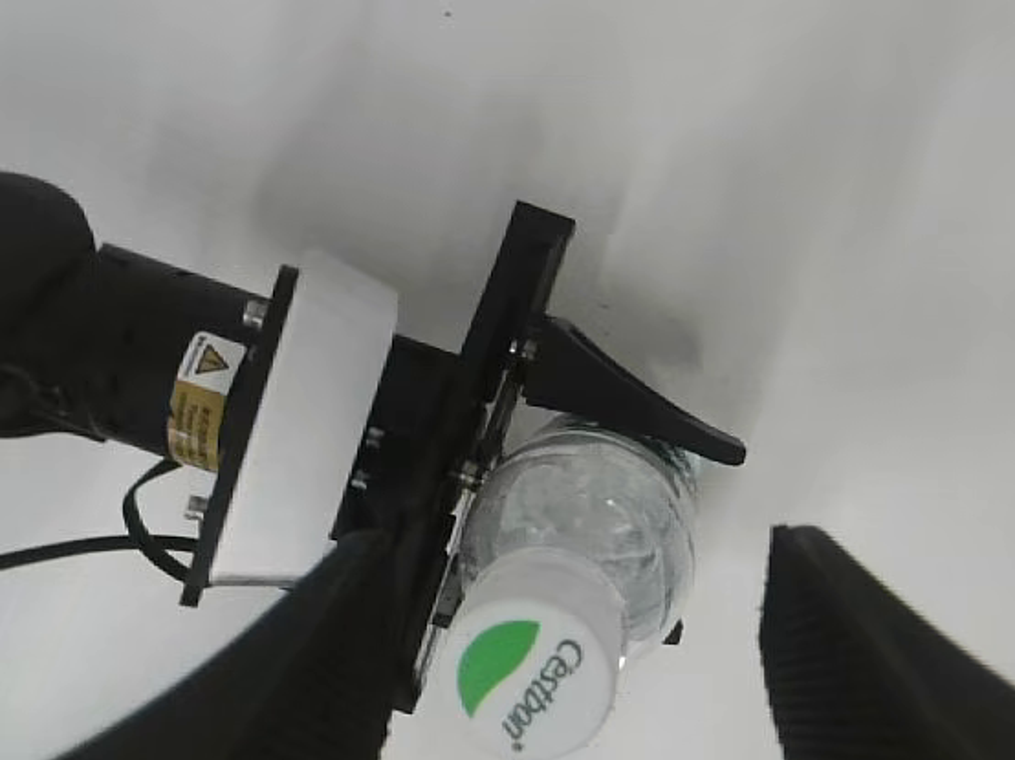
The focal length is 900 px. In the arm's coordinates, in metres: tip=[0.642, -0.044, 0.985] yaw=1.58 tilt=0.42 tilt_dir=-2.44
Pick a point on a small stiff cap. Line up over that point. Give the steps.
Small stiff cap: at (526, 685)
Where the gripper would land: (706, 443)
Offset right in the image: about -0.014 m
Offset up in the image: about -0.022 m
Image right, in the arm's axes = (cos(yaw), sin(yaw)) = (cos(1.58), sin(1.58)) = (-0.009, 1.000)
Image up, in the arm's axes = (-sin(yaw), cos(yaw)) = (-1.000, -0.009)
Move = offset right * image right + offset up * image up = -0.014 * (-0.009, 1.000) + (-0.022) * (-1.000, -0.009) = (0.022, -0.014) m
Goal = tip + move = (0.642, -0.044) + (0.022, -0.014) = (0.664, -0.058) m
Length of the move = sqrt(0.022^2 + (-0.014)^2) = 0.026 m
Already lined up (within 0.02 m)? 0.026 >= 0.02, so no
